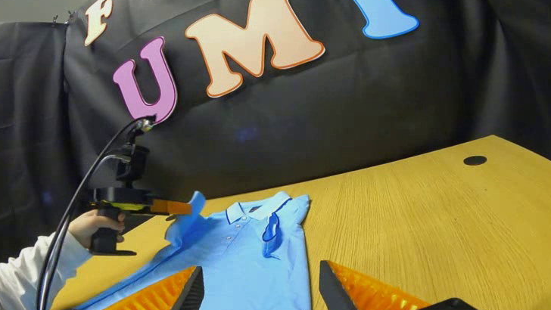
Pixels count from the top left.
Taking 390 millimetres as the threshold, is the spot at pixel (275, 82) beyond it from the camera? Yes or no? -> Yes
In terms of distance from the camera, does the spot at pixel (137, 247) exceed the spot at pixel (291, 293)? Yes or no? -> Yes
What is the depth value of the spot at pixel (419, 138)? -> Approximately 557 millimetres
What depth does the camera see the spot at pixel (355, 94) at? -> Approximately 574 millimetres
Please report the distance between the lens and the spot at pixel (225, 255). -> Approximately 376 millimetres
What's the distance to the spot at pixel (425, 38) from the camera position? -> Approximately 466 millimetres
